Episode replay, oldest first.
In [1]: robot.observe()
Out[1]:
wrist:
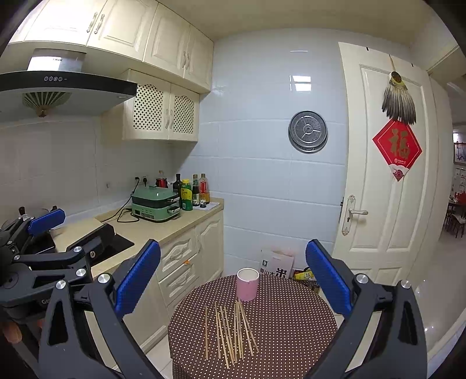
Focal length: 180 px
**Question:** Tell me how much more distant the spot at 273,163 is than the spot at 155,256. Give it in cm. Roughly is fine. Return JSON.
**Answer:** {"estimate_cm": 115}

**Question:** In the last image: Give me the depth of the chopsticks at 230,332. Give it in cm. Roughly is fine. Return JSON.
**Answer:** {"estimate_cm": 42}

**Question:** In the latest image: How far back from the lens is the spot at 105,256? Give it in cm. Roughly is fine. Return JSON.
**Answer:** {"estimate_cm": 62}

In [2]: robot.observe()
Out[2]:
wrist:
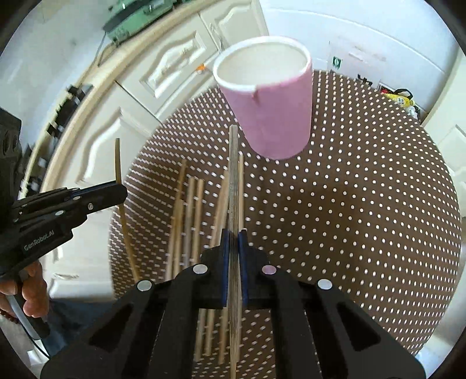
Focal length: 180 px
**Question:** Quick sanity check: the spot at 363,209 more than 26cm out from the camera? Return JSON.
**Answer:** {"estimate": false}

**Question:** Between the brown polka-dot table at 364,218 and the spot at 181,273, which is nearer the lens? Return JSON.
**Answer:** {"estimate": "spot at 181,273"}

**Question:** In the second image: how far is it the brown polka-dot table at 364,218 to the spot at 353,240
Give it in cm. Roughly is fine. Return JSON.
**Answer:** {"estimate_cm": 3}

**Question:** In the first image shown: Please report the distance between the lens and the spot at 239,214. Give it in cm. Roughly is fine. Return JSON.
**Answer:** {"estimate_cm": 143}

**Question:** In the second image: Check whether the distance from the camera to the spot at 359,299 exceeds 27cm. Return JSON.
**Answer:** {"estimate": false}

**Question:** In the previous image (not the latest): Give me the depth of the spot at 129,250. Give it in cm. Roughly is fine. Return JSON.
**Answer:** {"estimate_cm": 70}

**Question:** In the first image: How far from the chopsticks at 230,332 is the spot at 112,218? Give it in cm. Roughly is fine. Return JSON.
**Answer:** {"estimate_cm": 104}

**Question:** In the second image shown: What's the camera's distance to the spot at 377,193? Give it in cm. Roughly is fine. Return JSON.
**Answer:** {"estimate_cm": 15}

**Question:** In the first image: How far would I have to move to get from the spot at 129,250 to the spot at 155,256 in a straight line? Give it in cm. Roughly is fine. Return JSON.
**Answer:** {"estimate_cm": 78}

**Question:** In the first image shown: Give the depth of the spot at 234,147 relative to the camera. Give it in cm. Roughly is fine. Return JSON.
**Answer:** {"estimate_cm": 135}

